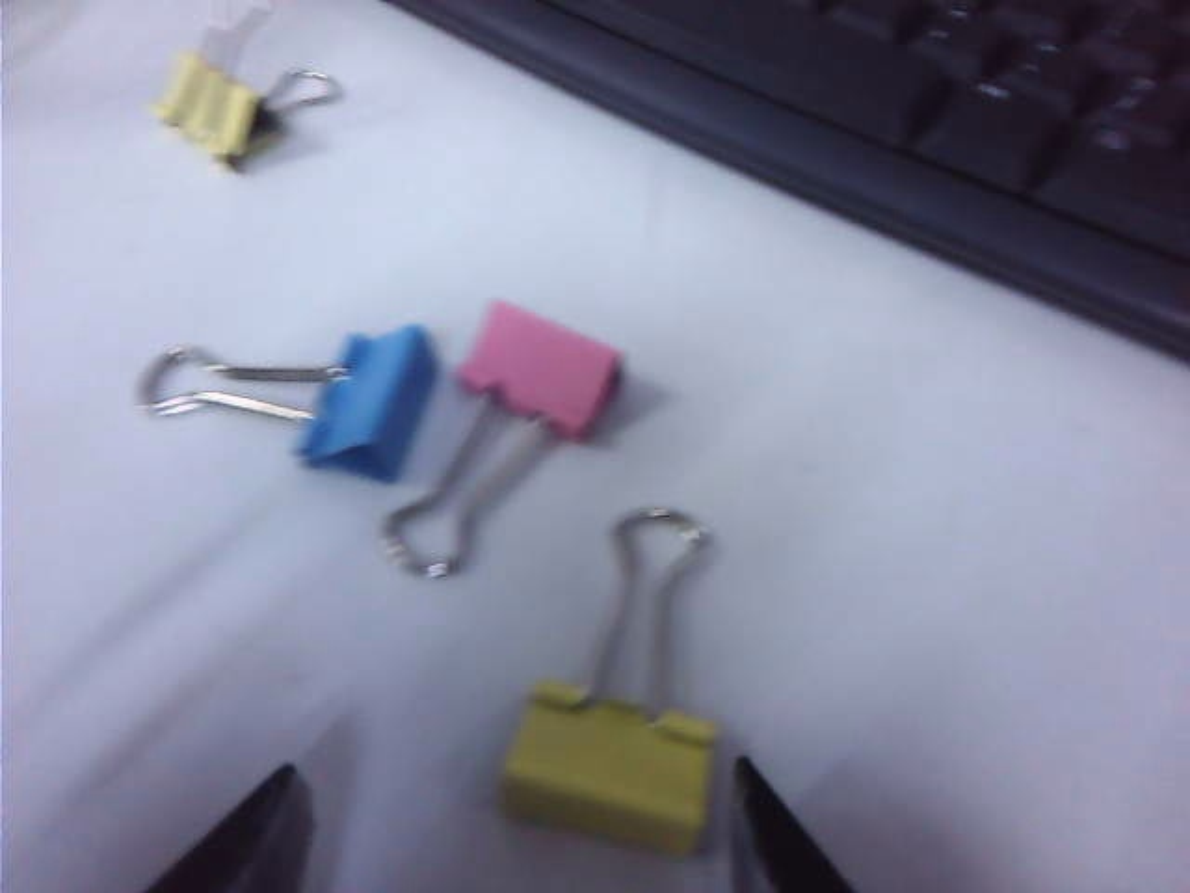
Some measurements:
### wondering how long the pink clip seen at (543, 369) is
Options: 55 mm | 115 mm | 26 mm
26 mm

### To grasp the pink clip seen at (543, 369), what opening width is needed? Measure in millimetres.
17 mm

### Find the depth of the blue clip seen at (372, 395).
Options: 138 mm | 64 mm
138 mm

